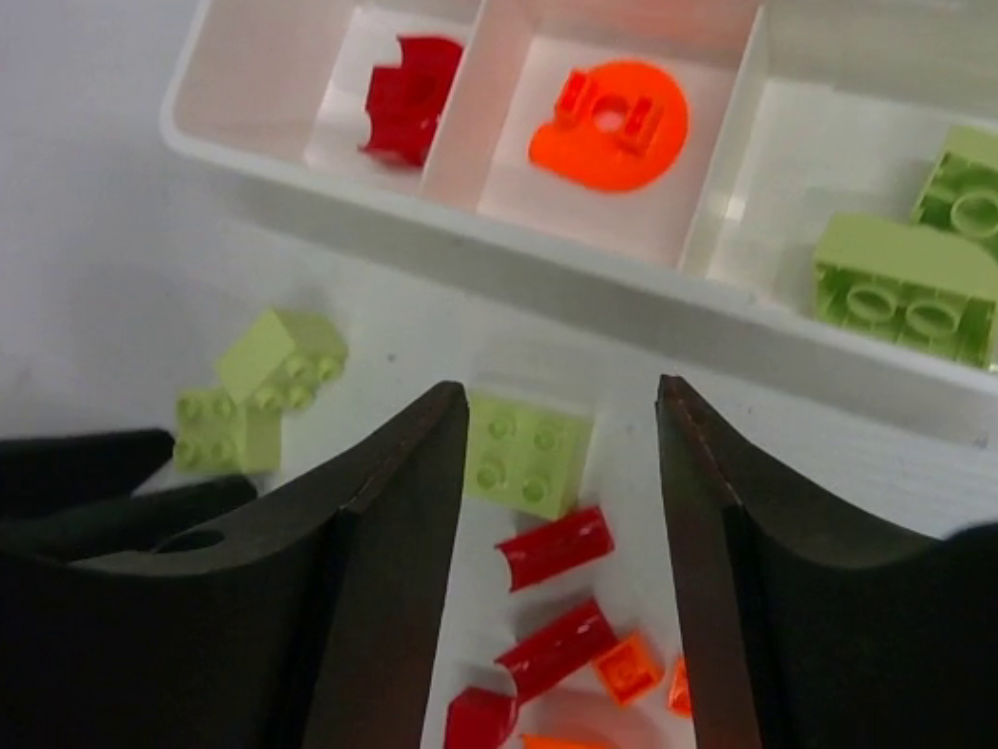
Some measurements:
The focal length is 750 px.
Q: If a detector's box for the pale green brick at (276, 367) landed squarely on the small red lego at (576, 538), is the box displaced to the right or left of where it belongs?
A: Right.
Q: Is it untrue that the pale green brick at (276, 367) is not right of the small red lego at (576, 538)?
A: No.
